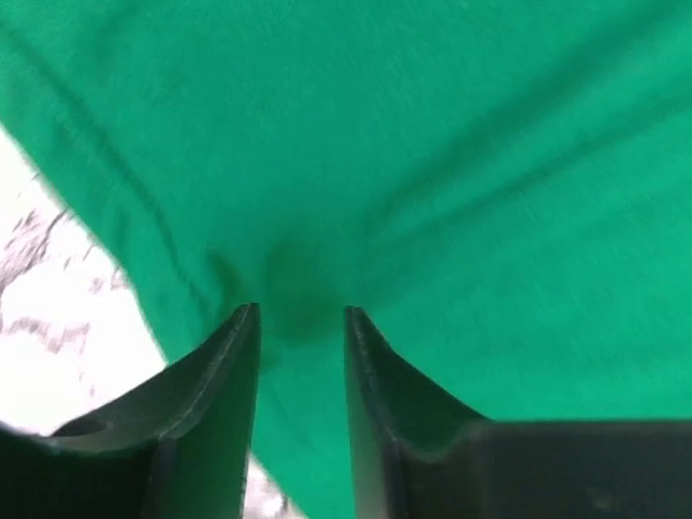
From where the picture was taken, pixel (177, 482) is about 3 inches away.
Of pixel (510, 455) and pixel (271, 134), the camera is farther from pixel (271, 134).
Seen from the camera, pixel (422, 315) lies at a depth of 7 inches.
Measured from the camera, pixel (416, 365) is 7 inches away.
